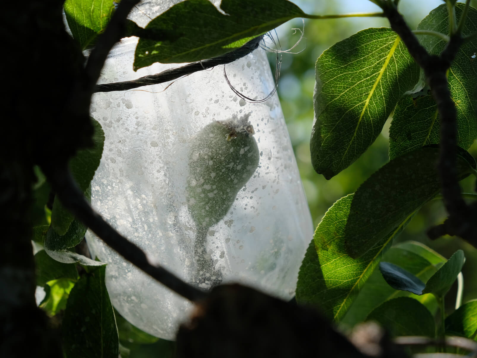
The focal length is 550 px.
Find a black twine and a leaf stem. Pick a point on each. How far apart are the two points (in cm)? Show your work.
Black twine: pixel (182, 69), depth ≈ 23.1 cm
Leaf stem: pixel (344, 15), depth ≈ 22.0 cm
Offset across the image ≈ 6.8 cm
Depth offset = 23.1 − 22.0 = 1.1 cm
Distance = √(offset across the image² + depth offset²) = √(6.8² + 1.1²) = 6.9 cm
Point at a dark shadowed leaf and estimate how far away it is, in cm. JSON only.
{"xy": [212, 26], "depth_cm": 19.9}
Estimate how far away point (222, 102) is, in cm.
28.8
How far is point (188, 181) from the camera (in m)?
0.28
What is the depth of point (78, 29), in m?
0.23
